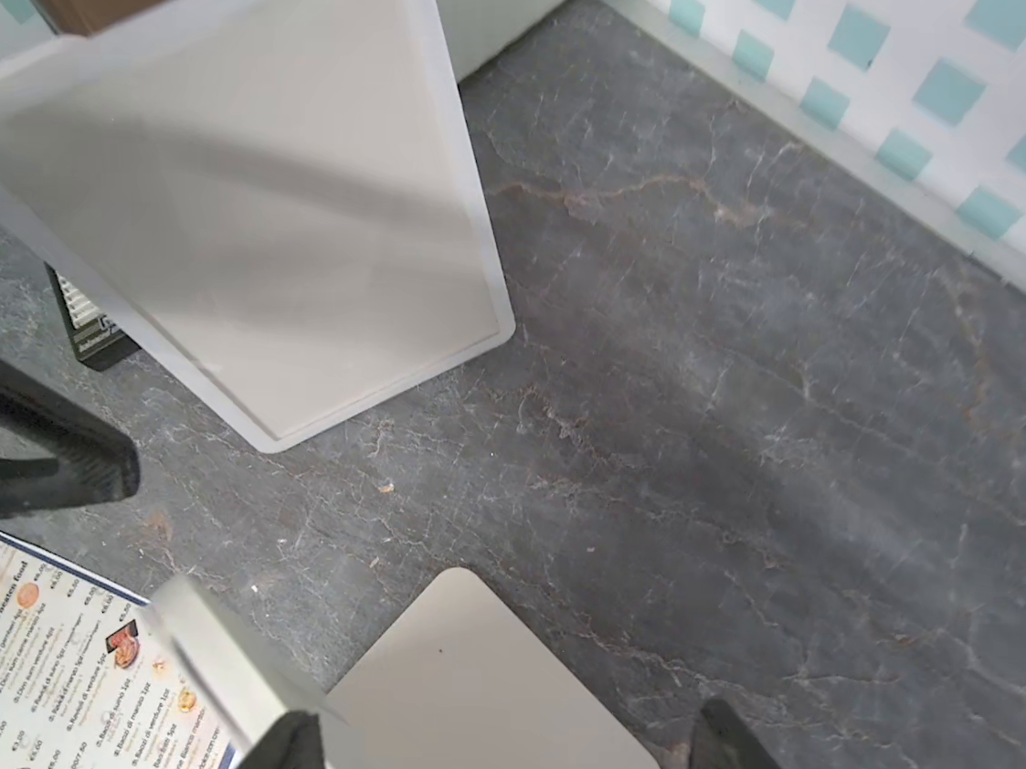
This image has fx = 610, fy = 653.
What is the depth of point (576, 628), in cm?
32.6
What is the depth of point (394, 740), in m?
0.319
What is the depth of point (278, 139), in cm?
22.7
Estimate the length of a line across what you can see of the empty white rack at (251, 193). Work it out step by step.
Real size ≈ 21.4 cm
Opposite edges: (153, 8), (344, 419)
Size in the image = √((344 - 153)² + (419 - 8)²) = 453 px
